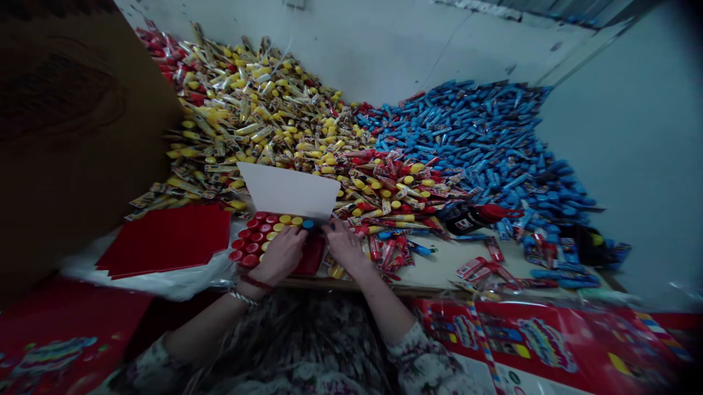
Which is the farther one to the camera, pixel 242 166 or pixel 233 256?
pixel 233 256

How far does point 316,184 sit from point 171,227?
479 mm

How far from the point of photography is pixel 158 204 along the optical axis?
1.541ft

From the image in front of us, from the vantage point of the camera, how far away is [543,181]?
72.5 centimetres

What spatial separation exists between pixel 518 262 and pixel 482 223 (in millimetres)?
263

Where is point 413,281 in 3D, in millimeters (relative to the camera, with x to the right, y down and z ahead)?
(187, 299, 458)

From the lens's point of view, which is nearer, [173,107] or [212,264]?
[212,264]

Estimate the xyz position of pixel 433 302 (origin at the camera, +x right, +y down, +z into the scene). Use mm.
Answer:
(192, 297, 367)

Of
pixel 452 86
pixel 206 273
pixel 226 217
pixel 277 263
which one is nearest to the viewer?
pixel 277 263

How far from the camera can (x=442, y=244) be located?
55.0 centimetres

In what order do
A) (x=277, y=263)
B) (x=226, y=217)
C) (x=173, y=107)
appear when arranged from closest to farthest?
(x=277, y=263)
(x=226, y=217)
(x=173, y=107)

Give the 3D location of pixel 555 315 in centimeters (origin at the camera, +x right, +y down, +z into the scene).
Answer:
(24.6, 18.2, 19.8)

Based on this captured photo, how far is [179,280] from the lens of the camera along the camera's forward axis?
1.192 ft

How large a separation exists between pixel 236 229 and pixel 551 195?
112.9cm

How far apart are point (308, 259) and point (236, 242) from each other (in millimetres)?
177

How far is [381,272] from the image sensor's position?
43.7 centimetres

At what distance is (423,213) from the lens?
56.6cm

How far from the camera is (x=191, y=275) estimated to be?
37.0 centimetres

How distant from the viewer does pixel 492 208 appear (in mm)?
458

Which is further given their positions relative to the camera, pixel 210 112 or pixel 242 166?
pixel 210 112

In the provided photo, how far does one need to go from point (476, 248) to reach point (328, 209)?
21.56 inches

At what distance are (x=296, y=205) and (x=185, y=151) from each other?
17.27 inches

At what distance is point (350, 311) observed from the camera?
0.440 m
